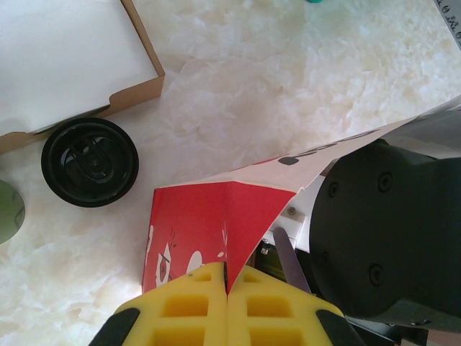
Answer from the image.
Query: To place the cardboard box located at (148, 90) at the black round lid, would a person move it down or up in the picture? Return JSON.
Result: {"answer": "down"}
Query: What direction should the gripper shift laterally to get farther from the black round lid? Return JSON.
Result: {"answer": "right"}
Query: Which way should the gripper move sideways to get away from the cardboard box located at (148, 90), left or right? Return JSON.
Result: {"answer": "right"}
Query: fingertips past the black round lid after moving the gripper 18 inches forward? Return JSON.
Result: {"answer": true}
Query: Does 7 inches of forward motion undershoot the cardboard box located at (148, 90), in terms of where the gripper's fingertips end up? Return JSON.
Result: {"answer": true}
